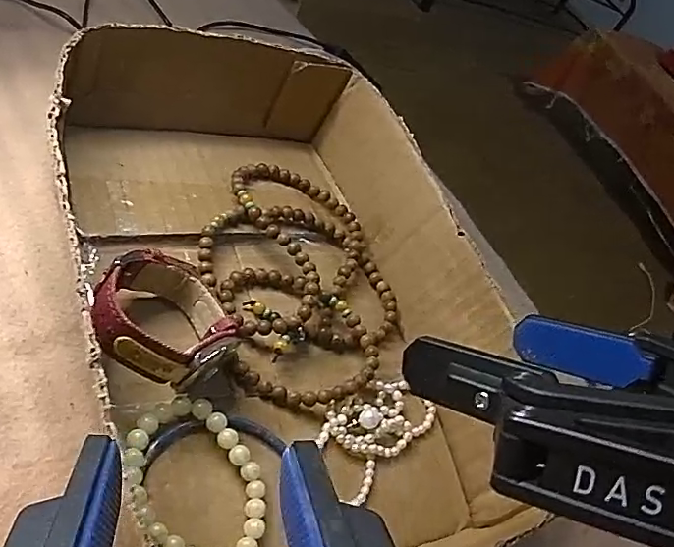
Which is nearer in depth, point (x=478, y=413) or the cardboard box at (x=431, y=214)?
point (x=478, y=413)

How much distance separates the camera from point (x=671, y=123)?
1.318 m

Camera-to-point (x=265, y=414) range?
0.240 m

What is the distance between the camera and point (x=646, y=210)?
1.458 m

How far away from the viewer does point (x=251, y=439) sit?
0.228 m

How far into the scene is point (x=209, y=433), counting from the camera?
0.222 m

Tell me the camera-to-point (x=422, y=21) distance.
1.613 m

